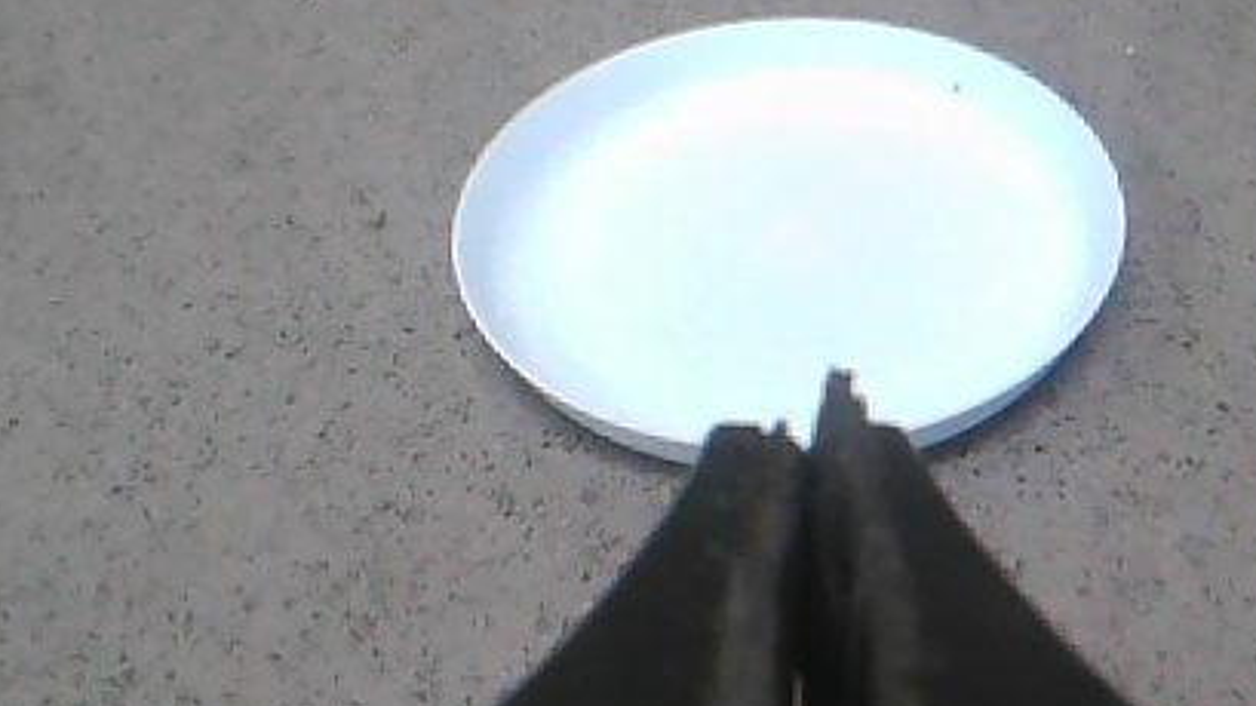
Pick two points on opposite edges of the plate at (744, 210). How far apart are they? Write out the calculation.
Actual span ≈ 18.1 cm
Opposite edges: (453, 257), (1121, 214)
Span in the image = √((1121 - 453)² + (257 - 214)²) = 669 px
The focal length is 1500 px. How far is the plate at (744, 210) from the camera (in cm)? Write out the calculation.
Depth = focal length × actual span / span in the image = 1500 × 18.1 / 669 = 40.6 cm
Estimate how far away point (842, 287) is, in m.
0.417
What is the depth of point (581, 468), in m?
0.373
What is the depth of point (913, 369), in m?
0.391
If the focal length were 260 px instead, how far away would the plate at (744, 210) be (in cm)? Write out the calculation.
Depth = focal length × actual span / span in the image = 260 × 18.1 / 669 = 7.0 cm
